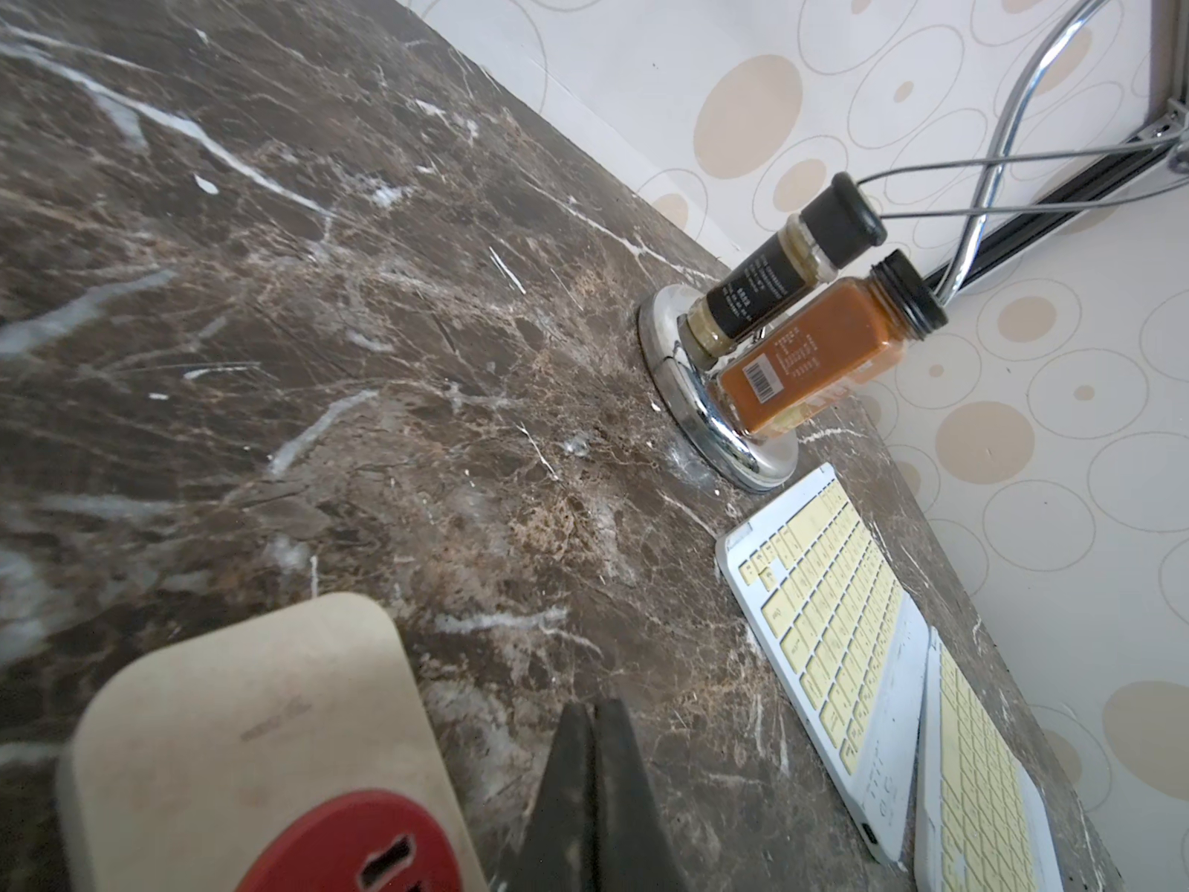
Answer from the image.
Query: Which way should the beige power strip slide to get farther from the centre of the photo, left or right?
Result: left
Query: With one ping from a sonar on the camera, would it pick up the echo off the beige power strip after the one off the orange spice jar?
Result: no
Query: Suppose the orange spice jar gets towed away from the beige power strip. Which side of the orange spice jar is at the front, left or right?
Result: right
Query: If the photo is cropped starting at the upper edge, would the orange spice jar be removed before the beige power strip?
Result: yes
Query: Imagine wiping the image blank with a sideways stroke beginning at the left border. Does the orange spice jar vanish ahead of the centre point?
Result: no
